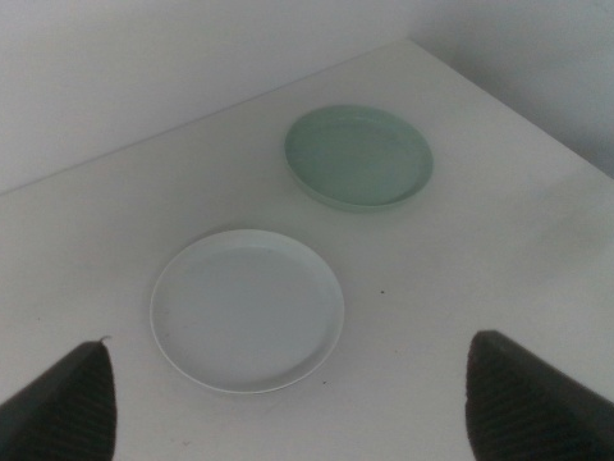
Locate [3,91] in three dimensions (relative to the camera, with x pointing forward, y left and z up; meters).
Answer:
(0.563, 0.301, 0.138)

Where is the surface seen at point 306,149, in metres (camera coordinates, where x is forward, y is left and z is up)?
(0.721, 0.001, 0.101)

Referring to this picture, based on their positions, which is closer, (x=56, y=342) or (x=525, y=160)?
(x=56, y=342)

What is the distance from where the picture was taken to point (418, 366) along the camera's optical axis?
55.3 centimetres

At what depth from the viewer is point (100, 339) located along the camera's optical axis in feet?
1.772

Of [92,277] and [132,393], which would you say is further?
[92,277]

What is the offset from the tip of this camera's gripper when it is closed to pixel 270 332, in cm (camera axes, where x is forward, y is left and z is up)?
(44.1, 3.3, -7.0)

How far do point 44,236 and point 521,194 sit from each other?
0.548 metres

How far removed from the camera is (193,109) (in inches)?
29.13

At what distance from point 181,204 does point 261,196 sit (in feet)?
0.305

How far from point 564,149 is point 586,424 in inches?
29.72

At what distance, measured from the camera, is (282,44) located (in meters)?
0.760

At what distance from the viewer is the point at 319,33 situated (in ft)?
2.592

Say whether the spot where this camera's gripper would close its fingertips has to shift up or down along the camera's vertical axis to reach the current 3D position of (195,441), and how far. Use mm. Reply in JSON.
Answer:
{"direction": "down", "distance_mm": 150}

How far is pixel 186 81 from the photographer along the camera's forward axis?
70.1 centimetres

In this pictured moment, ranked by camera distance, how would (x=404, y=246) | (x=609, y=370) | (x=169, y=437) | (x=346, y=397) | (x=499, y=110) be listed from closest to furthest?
(x=169, y=437) < (x=346, y=397) < (x=609, y=370) < (x=404, y=246) < (x=499, y=110)

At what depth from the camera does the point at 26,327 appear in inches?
21.29

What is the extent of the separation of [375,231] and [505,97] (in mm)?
487

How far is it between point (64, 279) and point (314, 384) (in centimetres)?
27.2

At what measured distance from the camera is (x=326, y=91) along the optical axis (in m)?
0.800

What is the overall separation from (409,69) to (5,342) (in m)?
0.632

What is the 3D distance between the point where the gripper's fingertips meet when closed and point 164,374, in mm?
437

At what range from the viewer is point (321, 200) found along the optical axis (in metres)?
0.670

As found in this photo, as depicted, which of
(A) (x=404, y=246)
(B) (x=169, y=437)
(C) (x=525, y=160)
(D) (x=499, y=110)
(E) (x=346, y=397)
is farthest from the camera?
(D) (x=499, y=110)

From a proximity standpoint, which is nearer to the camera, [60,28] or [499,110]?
[60,28]

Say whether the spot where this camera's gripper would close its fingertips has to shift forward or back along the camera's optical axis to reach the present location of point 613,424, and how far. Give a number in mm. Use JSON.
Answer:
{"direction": "back", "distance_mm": 37}

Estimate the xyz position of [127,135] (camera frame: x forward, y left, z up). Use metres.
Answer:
(0.700, 0.220, 0.117)
